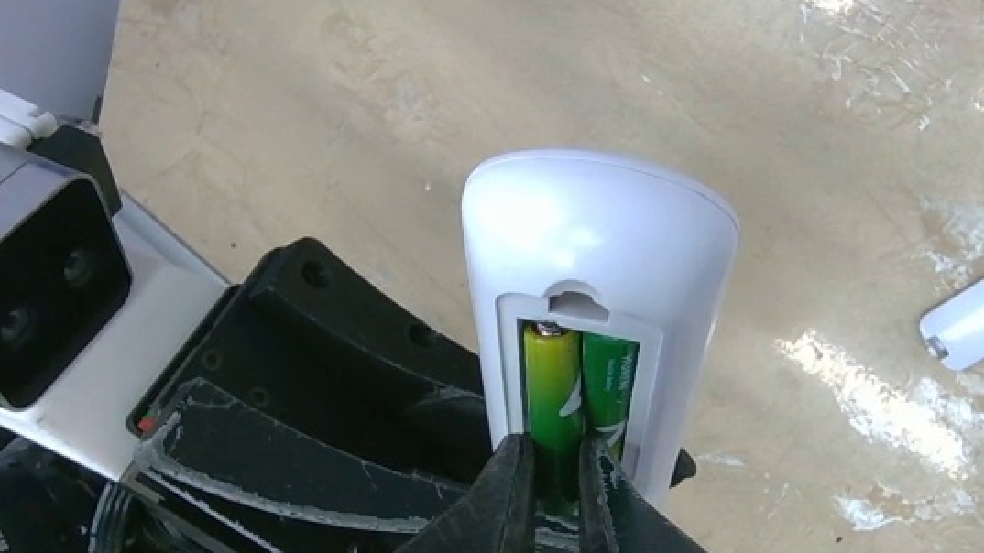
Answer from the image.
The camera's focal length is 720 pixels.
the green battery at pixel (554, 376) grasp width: 0.4 inches
